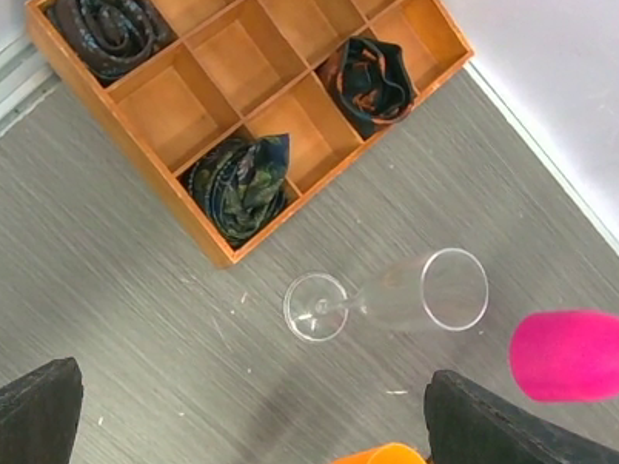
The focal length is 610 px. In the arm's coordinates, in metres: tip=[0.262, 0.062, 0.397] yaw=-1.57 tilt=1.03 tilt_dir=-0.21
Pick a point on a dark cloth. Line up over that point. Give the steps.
Dark cloth: pixel (103, 17)
Where the gripper would land: (98, 372)
Gap right in the picture ≈ -0.016 m
Gap up in the picture ≈ 0.279 m
Picture right, in the arm's axes = (cos(yaw), sin(yaw)) = (cos(-1.57), sin(-1.57)) = (0.001, -1.000)
Picture up, in the arm's axes = (-sin(yaw), cos(yaw)) = (1.000, 0.001)
Move = gap right * picture right + gap up * picture up = -0.016 * (0.001, -1.000) + 0.279 * (1.000, 0.001) = (0.279, 0.016) m
Target = tip + move = (0.262, 0.062) + (0.279, 0.016) = (0.541, 0.078) m
Distance to move = sqrt(0.279^2 + 0.016^2) = 0.279 m
Already lined up (within 0.02 m)? 0.279 >= 0.02, so no
